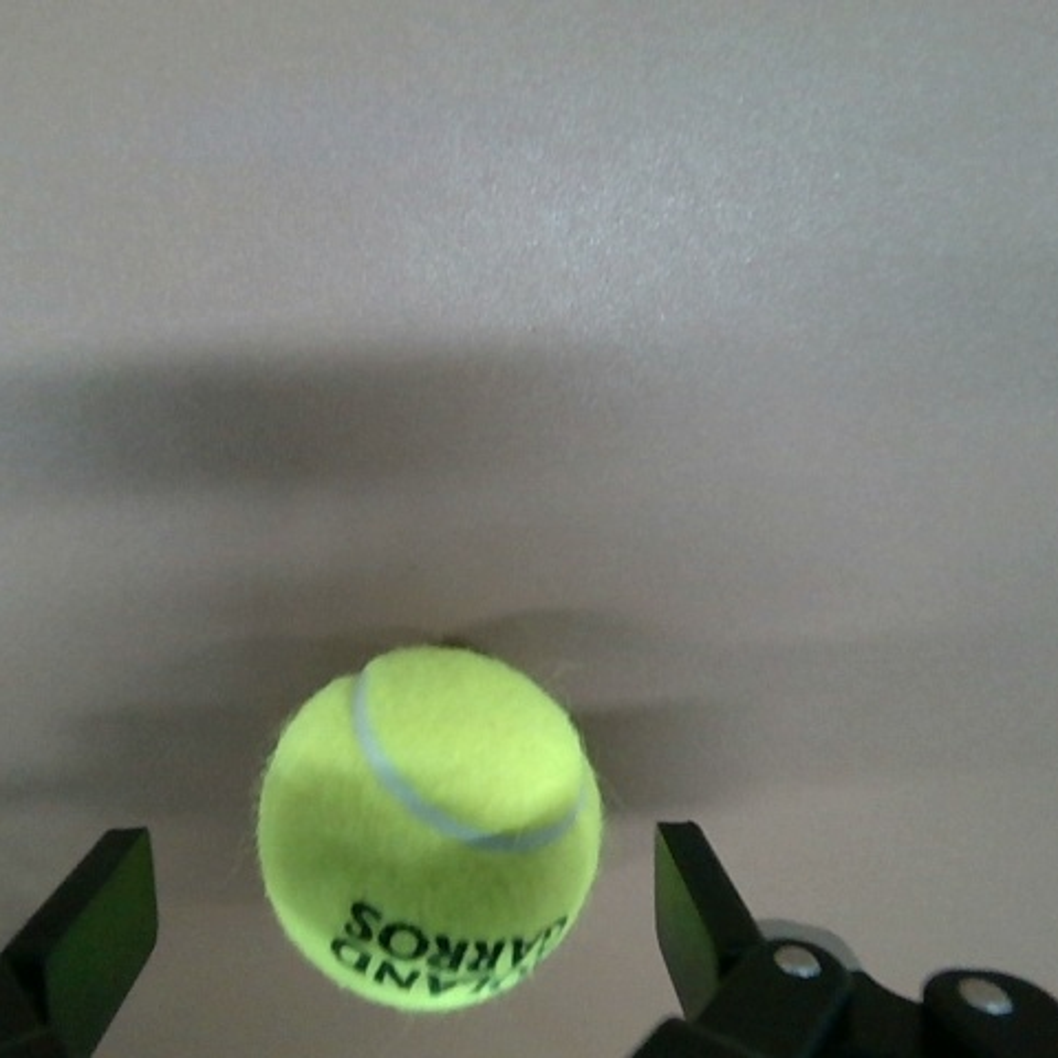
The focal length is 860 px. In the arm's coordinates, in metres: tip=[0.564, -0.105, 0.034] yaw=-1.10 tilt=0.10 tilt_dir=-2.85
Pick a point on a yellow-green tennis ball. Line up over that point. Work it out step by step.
Yellow-green tennis ball: pixel (428, 832)
Where the gripper would land: (405, 842)
Offset right in the image ≈ 0.006 m
Offset up in the image ≈ 0.015 m
Image right, in the arm's axes = (cos(yaw), sin(yaw)) = (cos(-1.10), sin(-1.10)) = (0.454, -0.891)
Image up, in the arm's axes = (-sin(yaw), cos(yaw)) = (0.891, 0.454)
Move = offset right × image right + offset up × image up = 0.006 × (0.454, -0.891) + 0.015 × (0.891, 0.454) = (0.016, 0.001) m
Goal = tip + move = (0.564, -0.105) + (0.016, 0.001) = (0.580, -0.104) m
Length of the move = √(0.016² + 0.001²) = 0.016 m
Lined up to begin with (within 0.02 m)? 0.016 < 0.02, so yes
